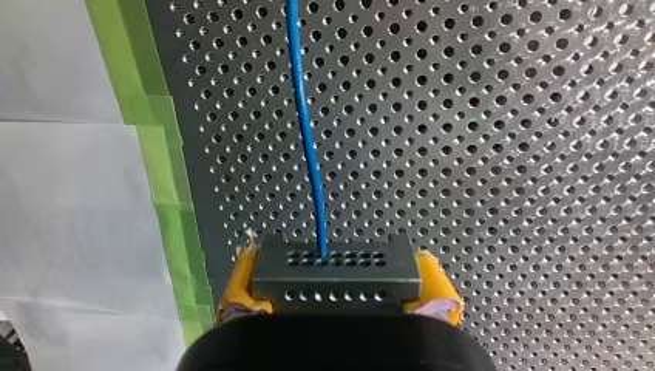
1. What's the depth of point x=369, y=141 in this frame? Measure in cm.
39.9 cm
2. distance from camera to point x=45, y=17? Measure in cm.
38.9 cm
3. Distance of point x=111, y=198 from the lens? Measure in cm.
47.3 cm
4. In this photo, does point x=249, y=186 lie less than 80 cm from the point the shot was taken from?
yes
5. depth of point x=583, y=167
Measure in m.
0.383 m
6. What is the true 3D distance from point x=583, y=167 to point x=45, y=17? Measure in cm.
46.3 cm
